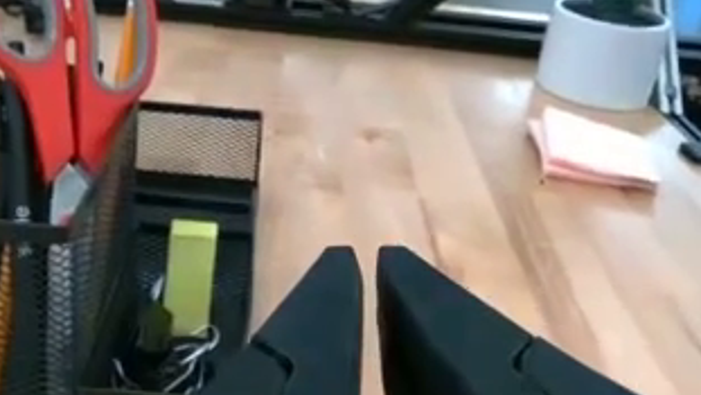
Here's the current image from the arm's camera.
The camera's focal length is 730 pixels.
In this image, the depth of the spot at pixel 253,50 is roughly 636 mm.
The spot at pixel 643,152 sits 522 mm from the camera.
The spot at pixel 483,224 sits 429 mm from the camera.
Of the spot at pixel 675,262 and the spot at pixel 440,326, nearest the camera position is the spot at pixel 440,326.
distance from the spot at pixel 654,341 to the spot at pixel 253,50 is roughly 409 mm
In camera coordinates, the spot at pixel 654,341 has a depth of 358 mm.
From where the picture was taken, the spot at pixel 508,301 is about 370 mm away.
